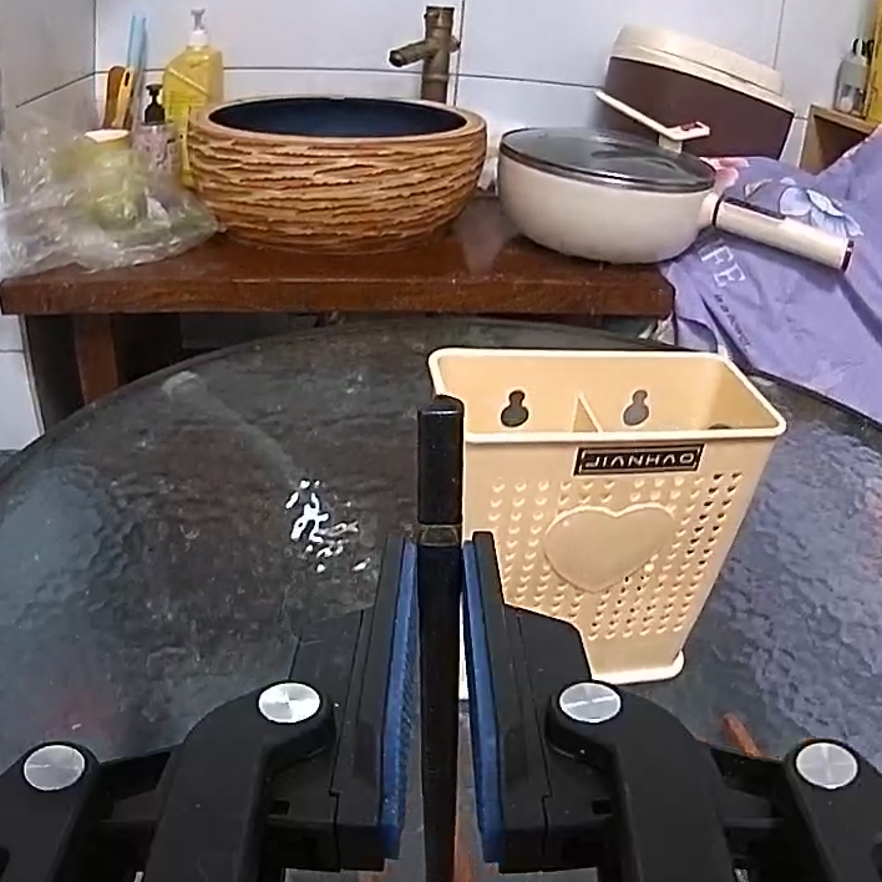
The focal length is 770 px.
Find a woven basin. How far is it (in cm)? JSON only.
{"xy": [295, 170], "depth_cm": 79.7}
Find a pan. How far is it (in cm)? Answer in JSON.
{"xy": [607, 197], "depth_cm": 84.6}
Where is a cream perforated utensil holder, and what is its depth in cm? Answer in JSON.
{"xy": [614, 474], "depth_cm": 28.9}
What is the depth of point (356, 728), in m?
0.074
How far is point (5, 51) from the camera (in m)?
0.721
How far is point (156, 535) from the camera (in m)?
0.432
